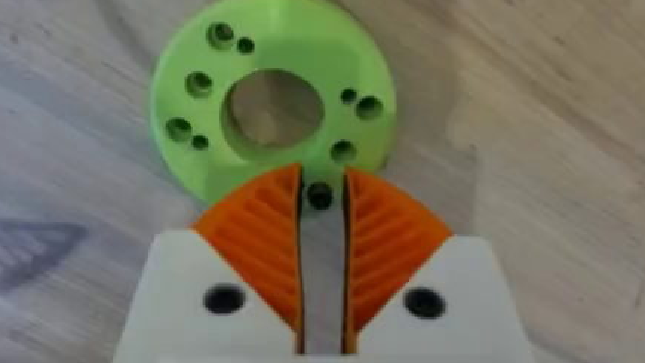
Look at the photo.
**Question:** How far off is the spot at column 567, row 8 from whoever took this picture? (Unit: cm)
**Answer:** The depth is 20.4 cm.

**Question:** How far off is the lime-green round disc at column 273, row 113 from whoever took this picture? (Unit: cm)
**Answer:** The depth is 21.1 cm.

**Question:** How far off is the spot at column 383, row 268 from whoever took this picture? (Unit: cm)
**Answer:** The depth is 15.1 cm.

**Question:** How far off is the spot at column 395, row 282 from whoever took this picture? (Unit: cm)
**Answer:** The depth is 14.6 cm.

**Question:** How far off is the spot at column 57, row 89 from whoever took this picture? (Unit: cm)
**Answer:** The depth is 20.7 cm.

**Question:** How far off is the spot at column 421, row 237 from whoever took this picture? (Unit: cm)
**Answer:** The depth is 16.5 cm.

